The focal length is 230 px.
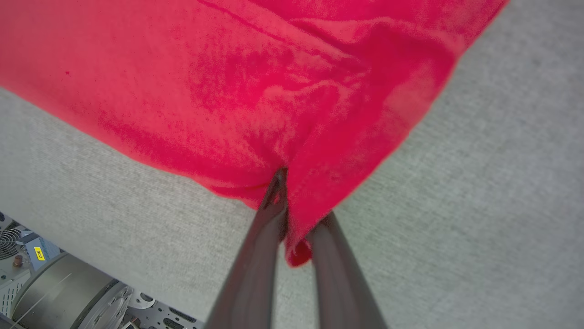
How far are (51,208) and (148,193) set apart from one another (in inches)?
2.98

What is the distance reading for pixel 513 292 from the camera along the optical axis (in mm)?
105

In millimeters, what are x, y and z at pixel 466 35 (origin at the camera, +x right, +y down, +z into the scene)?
(62, -45, 76)

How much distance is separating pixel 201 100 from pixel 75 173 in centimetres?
8.6

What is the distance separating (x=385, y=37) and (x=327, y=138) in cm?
4.3

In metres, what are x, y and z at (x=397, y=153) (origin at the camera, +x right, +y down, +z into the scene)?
(0.044, -0.003, 0.091)

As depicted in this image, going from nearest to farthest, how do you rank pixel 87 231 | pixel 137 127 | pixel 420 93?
pixel 420 93 < pixel 137 127 < pixel 87 231

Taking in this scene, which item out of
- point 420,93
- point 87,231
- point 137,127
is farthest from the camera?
point 87,231

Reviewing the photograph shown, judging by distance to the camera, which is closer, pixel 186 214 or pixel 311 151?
pixel 311 151

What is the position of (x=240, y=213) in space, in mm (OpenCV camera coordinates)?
(-25, 27, 112)

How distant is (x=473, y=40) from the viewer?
3.00 inches

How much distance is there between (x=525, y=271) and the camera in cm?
10.0

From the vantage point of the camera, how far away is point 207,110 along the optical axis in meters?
0.10

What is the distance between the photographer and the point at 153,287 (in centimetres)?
14.2

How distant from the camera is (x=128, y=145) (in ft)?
0.36

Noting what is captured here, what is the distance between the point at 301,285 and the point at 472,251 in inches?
3.40

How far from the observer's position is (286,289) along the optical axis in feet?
0.41

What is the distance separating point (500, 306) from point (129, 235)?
20.8 cm

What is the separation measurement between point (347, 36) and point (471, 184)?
0.258 feet

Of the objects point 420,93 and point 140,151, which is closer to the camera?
point 420,93

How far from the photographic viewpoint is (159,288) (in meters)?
0.14

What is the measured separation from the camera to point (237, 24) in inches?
3.44

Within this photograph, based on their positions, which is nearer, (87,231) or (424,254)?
(424,254)
